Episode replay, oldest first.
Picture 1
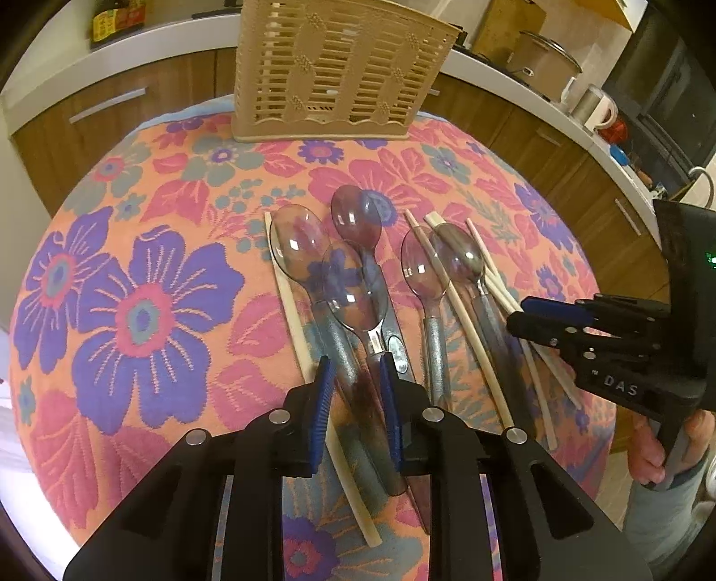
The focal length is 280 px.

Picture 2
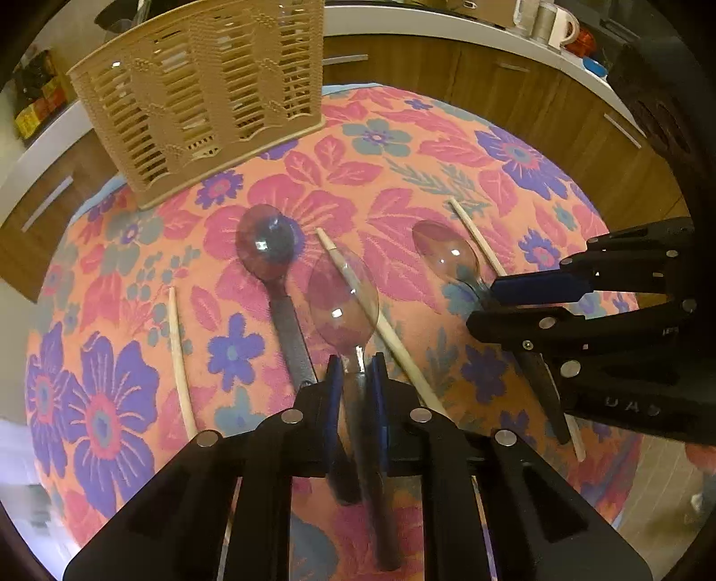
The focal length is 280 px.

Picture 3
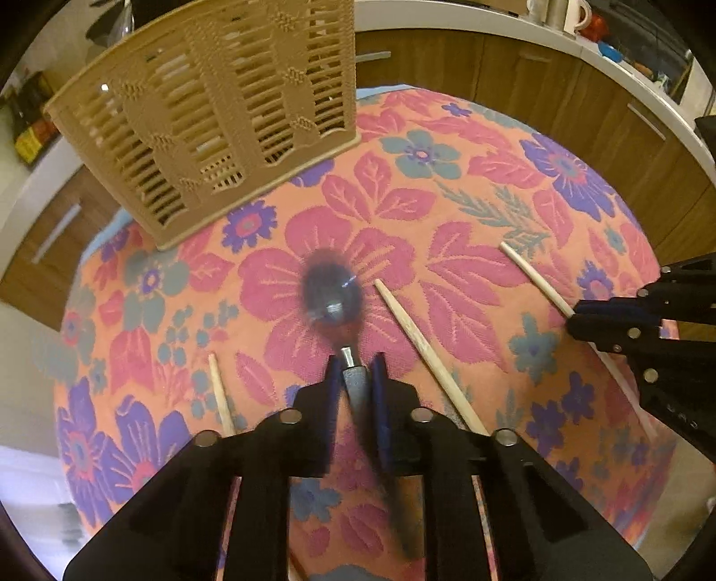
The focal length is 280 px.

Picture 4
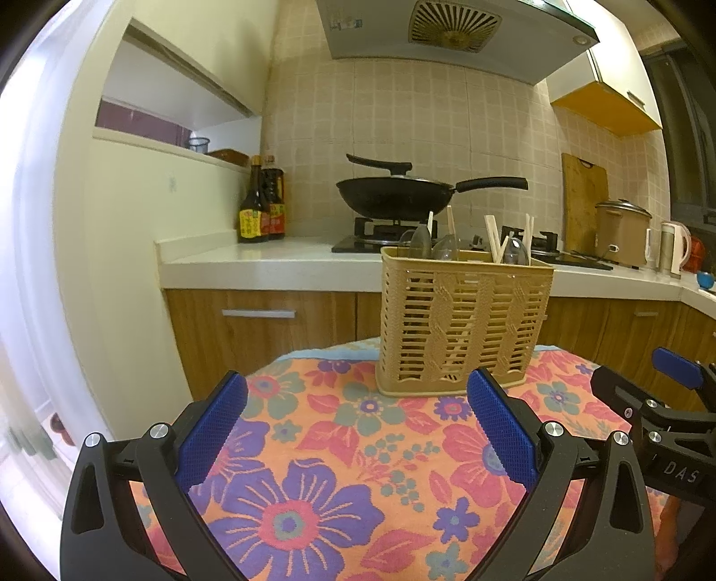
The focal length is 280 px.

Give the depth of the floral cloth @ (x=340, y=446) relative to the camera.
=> 20.7 centimetres
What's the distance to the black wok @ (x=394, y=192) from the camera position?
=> 58.7 centimetres
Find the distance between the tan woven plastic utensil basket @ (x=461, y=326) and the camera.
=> 25.0 centimetres
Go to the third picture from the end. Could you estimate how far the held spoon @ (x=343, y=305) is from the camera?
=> 13.4 centimetres
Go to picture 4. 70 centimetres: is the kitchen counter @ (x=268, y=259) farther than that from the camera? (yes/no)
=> no
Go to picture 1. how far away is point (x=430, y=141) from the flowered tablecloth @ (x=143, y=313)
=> 32.2 centimetres
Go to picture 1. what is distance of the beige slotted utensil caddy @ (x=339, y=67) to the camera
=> 16.3 centimetres
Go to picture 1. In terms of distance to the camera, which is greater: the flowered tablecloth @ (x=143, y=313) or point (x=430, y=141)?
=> point (x=430, y=141)
